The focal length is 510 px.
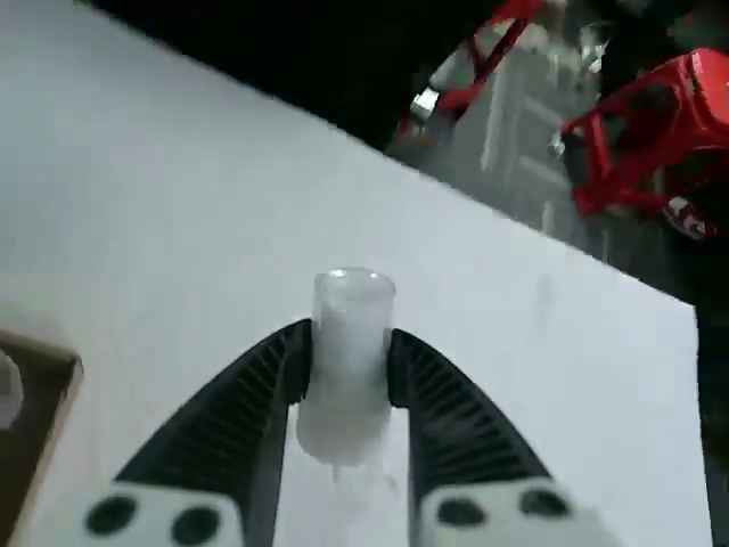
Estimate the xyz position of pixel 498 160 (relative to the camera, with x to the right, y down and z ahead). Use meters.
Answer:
(0.358, -0.333, 1.498)

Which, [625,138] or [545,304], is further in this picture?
[625,138]

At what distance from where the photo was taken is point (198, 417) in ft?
0.328

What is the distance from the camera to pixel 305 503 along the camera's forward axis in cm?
32.5

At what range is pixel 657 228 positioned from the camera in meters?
1.656

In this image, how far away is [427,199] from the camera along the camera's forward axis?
17.69 inches

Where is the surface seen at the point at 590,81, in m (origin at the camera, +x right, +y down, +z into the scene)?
(0.758, -0.679, 1.816)

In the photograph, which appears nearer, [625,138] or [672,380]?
[672,380]

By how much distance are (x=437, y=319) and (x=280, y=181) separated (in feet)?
0.542

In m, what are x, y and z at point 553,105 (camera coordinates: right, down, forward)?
(0.582, -0.553, 1.687)

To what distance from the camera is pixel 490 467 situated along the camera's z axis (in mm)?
87

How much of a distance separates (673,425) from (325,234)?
35.4 centimetres

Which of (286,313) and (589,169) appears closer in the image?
(286,313)

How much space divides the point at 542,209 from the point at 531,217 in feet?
0.186

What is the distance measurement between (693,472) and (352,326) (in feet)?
1.494

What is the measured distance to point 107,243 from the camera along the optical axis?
337 mm

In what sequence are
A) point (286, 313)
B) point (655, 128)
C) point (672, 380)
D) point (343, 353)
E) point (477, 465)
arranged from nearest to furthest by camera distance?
point (477, 465)
point (343, 353)
point (286, 313)
point (672, 380)
point (655, 128)

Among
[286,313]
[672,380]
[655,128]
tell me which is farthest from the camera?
[655,128]

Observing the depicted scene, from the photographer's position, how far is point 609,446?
427mm

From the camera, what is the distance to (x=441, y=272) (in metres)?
0.428

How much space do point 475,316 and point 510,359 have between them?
0.045 meters

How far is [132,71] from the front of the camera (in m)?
0.384

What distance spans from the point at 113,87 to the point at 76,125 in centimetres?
4.2
